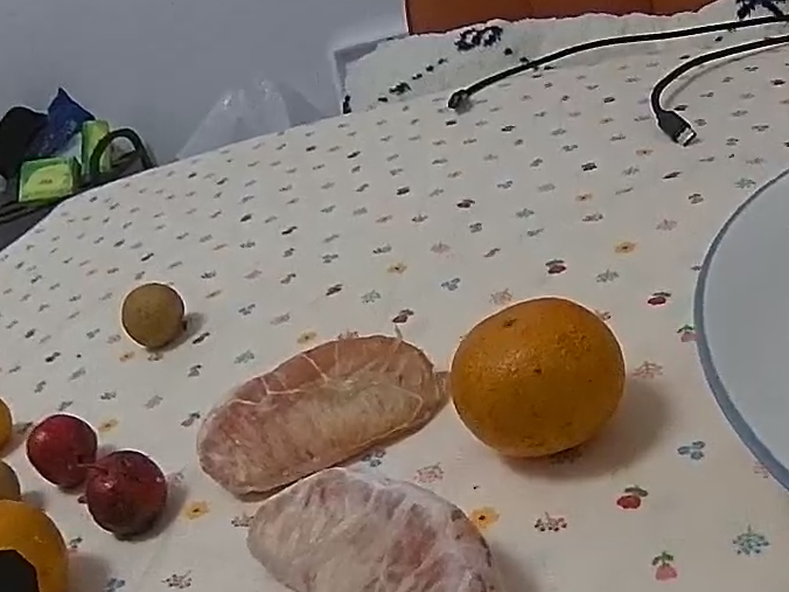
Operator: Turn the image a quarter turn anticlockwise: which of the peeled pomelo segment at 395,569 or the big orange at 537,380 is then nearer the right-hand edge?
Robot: the peeled pomelo segment
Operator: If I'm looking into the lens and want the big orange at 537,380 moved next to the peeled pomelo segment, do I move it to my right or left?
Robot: right
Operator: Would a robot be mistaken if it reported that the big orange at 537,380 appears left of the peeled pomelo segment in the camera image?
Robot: yes
